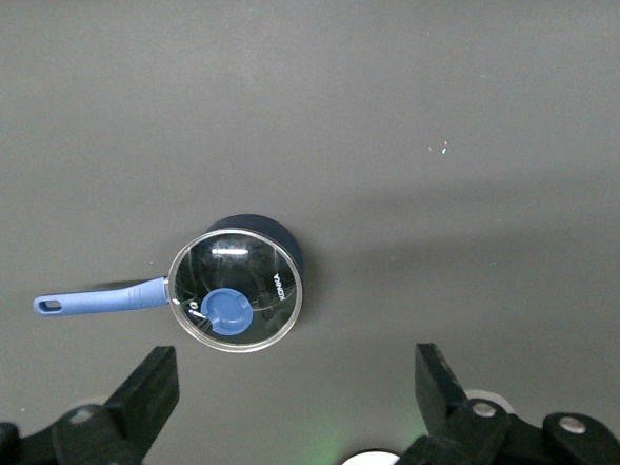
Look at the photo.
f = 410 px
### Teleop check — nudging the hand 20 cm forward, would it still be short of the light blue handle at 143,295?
yes

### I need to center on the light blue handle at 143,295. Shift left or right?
For the light blue handle at 143,295, it's left.

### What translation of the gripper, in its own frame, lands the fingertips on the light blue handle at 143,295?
Shift 22.7 cm to the left, 7.5 cm down and 36.6 cm forward.

